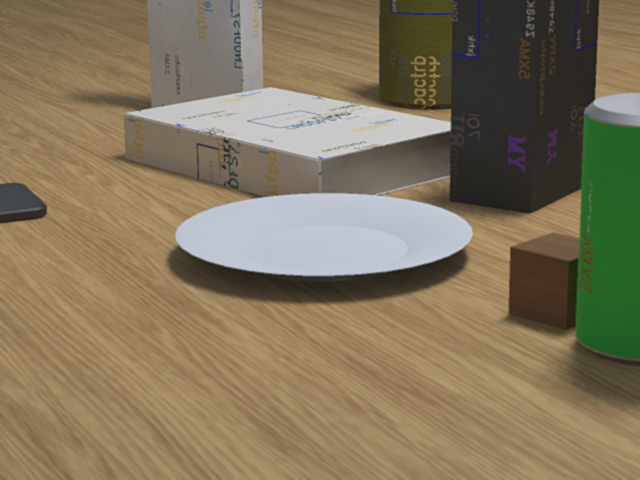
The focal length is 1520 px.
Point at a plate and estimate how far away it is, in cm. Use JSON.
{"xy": [323, 235], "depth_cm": 93.5}
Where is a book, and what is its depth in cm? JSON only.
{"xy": [291, 144], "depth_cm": 103.9}
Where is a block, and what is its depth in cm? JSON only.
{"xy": [545, 280], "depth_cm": 78.0}
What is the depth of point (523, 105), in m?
0.977
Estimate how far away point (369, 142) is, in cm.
104.3
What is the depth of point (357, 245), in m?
0.914
